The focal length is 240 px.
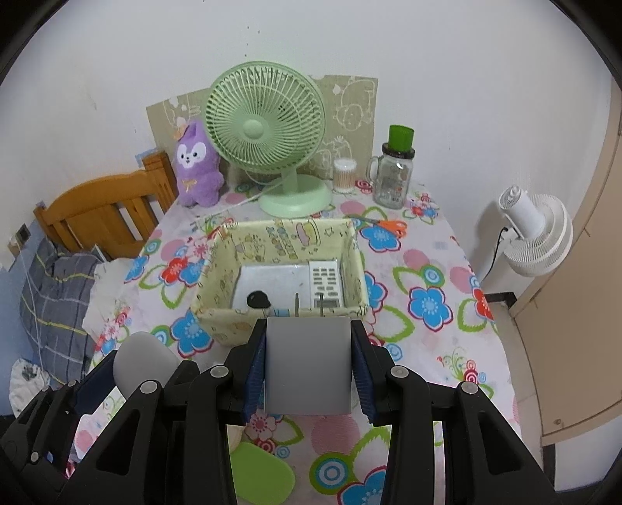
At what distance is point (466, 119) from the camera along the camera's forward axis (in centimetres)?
44.4

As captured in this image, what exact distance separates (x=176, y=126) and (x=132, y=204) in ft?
1.04

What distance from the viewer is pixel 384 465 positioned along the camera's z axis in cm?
19.5

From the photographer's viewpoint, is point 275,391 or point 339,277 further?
point 339,277

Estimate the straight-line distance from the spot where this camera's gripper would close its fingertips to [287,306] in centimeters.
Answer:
21.9

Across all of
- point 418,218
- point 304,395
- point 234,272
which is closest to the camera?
point 304,395

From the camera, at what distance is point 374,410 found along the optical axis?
0.06 metres

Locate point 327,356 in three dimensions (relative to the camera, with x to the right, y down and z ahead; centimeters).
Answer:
(0.8, 3.8, 9.7)

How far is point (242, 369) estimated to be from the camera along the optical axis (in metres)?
0.08

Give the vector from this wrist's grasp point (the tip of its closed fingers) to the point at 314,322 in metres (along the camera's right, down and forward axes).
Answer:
(0.001, -0.012, -0.026)

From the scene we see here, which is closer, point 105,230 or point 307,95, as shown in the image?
point 307,95

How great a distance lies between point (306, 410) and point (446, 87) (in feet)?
2.22

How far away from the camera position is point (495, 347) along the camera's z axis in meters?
0.28

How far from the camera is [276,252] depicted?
0.37 meters

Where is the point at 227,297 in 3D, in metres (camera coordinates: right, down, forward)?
(-0.118, 0.045, 0.327)

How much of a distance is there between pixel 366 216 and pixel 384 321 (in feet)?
0.82

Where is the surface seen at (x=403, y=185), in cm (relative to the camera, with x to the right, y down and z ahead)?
(19.9, -17.0, 46.0)

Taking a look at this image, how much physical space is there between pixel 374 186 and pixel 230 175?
38.2cm

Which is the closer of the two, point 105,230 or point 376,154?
point 376,154

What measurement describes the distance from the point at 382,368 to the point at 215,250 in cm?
28.3

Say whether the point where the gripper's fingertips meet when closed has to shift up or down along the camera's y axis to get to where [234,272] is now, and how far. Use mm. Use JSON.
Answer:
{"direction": "up", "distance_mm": 26}

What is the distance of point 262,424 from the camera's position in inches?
9.41

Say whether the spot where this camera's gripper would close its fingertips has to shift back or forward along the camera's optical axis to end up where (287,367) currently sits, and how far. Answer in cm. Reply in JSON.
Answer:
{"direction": "back", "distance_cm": 3.3}

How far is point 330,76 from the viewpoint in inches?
16.14

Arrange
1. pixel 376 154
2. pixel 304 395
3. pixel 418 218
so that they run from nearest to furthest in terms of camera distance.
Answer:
pixel 304 395 → pixel 418 218 → pixel 376 154

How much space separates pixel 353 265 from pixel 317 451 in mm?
232

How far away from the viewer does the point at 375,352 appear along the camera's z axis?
0.286ft
